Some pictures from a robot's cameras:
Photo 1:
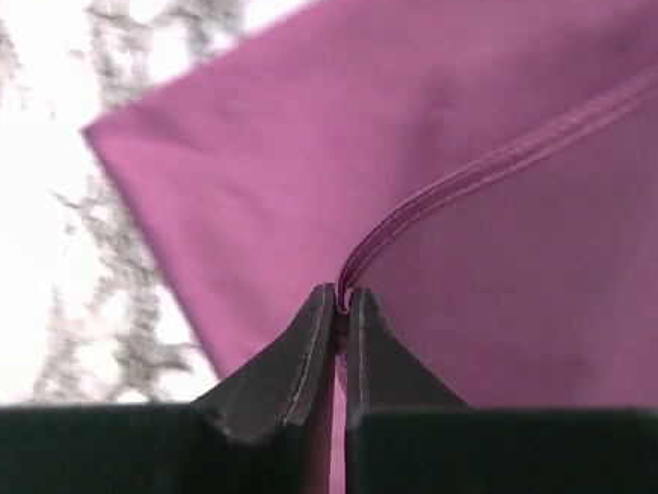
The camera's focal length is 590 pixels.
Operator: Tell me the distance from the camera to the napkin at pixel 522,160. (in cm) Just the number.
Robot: 19.6
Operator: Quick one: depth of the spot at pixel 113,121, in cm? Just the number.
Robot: 23.4
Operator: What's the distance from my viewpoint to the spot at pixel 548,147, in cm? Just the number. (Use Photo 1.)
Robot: 19.3
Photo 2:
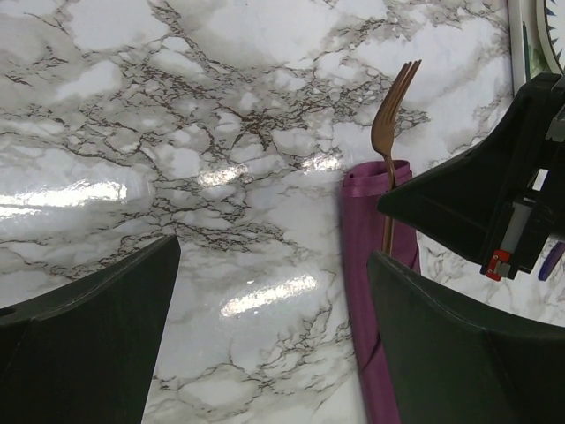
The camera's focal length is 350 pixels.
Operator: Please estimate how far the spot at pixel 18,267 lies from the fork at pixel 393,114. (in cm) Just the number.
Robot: 24.6
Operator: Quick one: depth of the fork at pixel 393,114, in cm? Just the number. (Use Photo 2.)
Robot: 22.8
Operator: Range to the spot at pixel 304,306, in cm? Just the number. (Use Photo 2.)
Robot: 28.5
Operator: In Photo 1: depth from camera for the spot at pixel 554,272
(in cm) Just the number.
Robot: 19.9
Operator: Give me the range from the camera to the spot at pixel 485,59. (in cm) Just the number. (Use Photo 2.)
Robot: 40.2
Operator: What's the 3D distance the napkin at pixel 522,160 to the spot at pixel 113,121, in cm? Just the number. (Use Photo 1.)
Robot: 15.5
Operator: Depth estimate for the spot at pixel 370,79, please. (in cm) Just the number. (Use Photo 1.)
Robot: 20.6
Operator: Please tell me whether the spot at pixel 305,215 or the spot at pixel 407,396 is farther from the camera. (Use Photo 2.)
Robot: spot at pixel 305,215
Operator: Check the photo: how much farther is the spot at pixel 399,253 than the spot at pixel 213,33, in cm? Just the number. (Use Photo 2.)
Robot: 6.3
